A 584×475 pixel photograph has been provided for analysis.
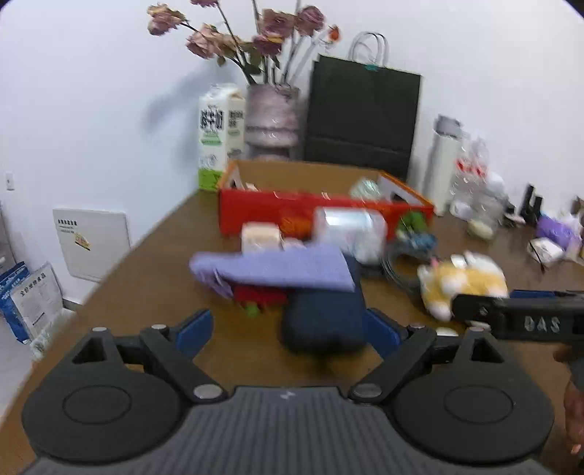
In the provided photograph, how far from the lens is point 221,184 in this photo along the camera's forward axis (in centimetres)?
35.4

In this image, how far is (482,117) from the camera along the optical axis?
1.927 ft

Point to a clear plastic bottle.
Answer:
(350,228)

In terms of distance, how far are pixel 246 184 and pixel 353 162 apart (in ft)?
0.81

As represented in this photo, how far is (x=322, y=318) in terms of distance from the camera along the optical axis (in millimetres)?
202

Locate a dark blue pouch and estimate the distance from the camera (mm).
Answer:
[324,314], 205 mm

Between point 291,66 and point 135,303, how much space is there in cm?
62.9

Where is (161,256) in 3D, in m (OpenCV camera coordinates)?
(-0.159, 0.015, 0.311)

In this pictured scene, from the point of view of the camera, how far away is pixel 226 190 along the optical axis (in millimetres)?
337

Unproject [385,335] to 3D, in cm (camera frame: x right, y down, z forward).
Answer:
(4.4, 4.1, 11.5)

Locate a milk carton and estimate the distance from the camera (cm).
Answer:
(221, 135), 48.7 cm

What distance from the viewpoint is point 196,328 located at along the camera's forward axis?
4.64 inches

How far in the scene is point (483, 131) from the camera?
23.91 inches

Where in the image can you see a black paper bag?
(361, 113)

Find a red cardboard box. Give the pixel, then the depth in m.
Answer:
(261, 207), 0.350 m

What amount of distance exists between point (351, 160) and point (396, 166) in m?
0.11

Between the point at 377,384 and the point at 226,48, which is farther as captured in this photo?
the point at 226,48

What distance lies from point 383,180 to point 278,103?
0.28 m

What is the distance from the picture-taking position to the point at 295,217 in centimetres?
36.3

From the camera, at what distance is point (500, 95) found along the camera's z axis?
542 millimetres

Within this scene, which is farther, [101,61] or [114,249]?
[114,249]

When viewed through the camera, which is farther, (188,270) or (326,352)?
(188,270)

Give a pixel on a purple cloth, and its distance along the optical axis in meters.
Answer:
[277,269], 0.231 meters
